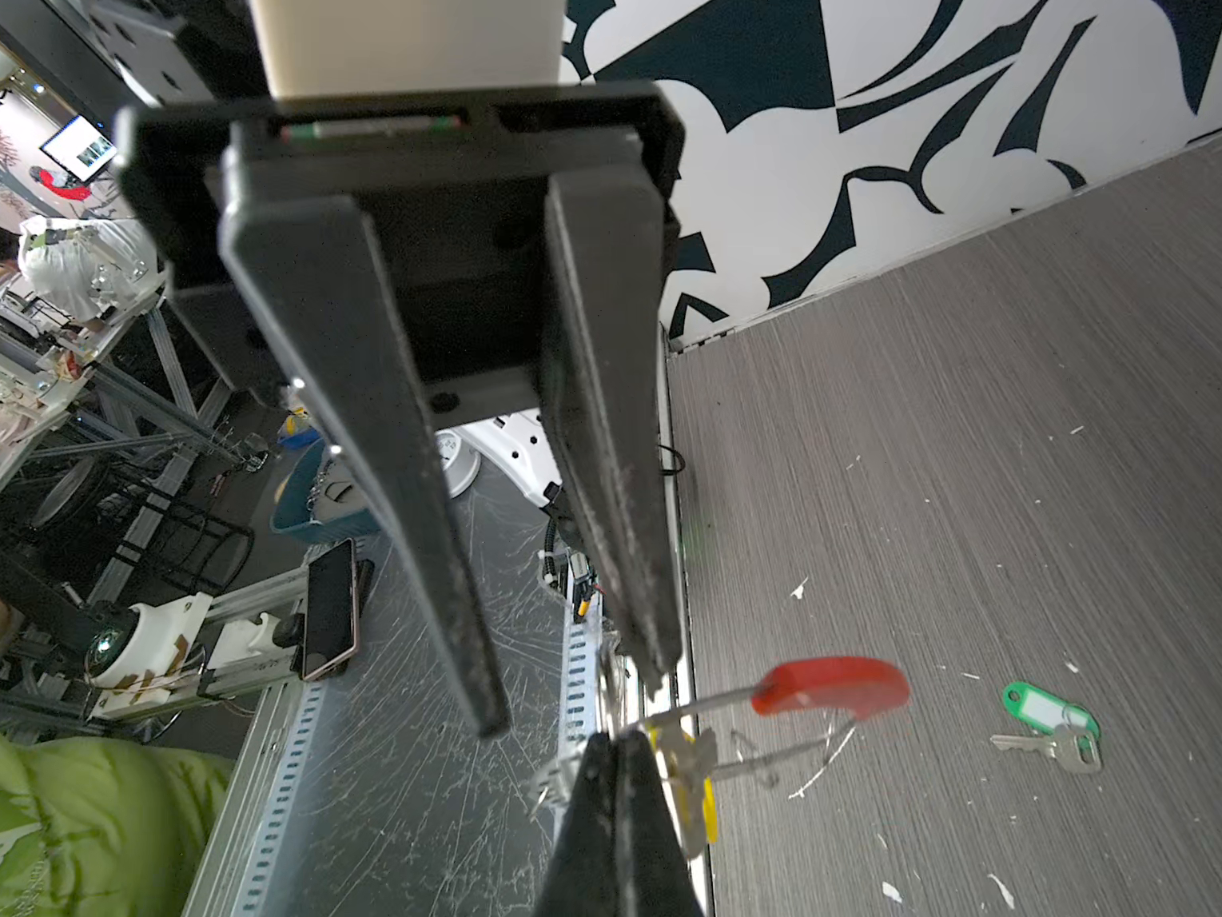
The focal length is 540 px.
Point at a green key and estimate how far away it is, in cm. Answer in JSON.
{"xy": [1048, 722], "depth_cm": 34.0}
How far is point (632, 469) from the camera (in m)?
0.092
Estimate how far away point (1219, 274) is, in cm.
43.6
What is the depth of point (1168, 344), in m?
0.426
